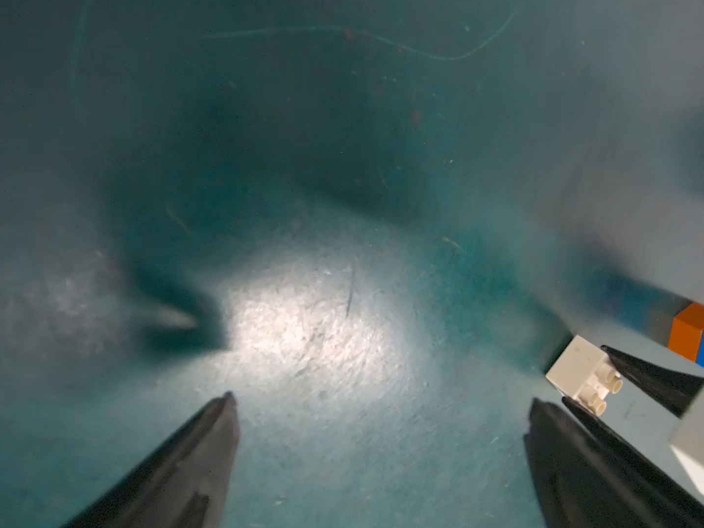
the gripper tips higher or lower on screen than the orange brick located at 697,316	lower
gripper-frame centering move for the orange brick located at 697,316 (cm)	right 24.8, down 8.3
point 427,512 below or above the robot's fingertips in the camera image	below
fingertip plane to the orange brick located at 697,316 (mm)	143
